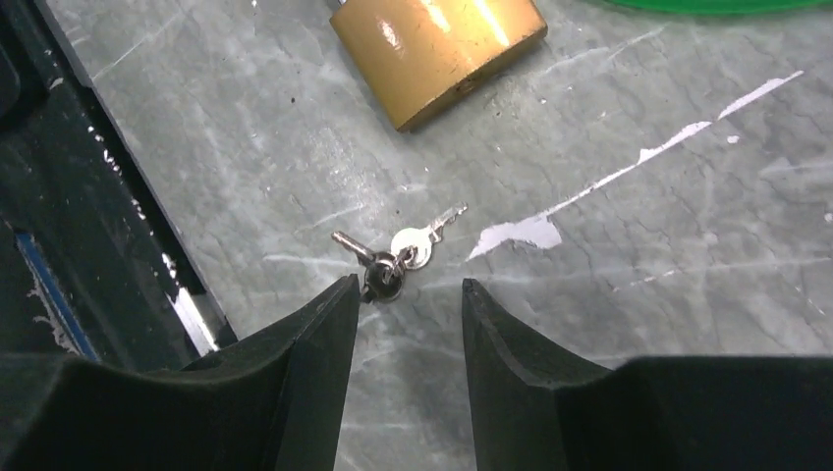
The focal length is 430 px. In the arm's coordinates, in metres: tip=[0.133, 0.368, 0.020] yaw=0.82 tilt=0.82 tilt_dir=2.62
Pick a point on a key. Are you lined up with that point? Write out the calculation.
Key: pixel (417, 239)
Going straight down, the gripper lands at: (415, 281)
Error right in the image ≈ 0.002 m
Error up in the image ≈ 0.015 m
Image right, in the arm's axes = (cos(yaw), sin(yaw)) = (cos(0.82), sin(0.82)) = (0.682, 0.731)
Image up, in the arm's axes = (-sin(yaw), cos(yaw)) = (-0.731, 0.682)
Move = error right · image right + error up · image up = 0.002 · (0.682, 0.731) + 0.015 · (-0.731, 0.682) = (-0.010, 0.012) m
New position = tip + move = (0.133, 0.368) + (-0.010, 0.012) = (0.123, 0.380) m
Length of the move = √((-0.010)² + 0.012²) = 0.016 m
Lined up (within 0.02 m)? 0.016 < 0.02, so yes
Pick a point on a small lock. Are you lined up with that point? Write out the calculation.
Small lock: pixel (429, 46)
Going straight down, the gripper lands at: (415, 281)
Error right in the image ≈ 0.011 m
Error up in the image ≈ 0.077 m
Image right, in the arm's axes = (cos(yaw), sin(yaw)) = (cos(0.82), sin(0.82)) = (0.682, 0.731)
Image up, in the arm's axes = (-sin(yaw), cos(yaw)) = (-0.731, 0.682)
Move = error right · image right + error up · image up = 0.011 · (0.682, 0.731) + 0.077 · (-0.731, 0.682) = (-0.049, 0.061) m
New position = tip + move = (0.133, 0.368) + (-0.049, 0.061) = (0.084, 0.429) m
Length of the move = √((-0.049)² + 0.061²) = 0.078 m
Lined up (within 0.02 m)? 0.078 ≥ 0.02, so no
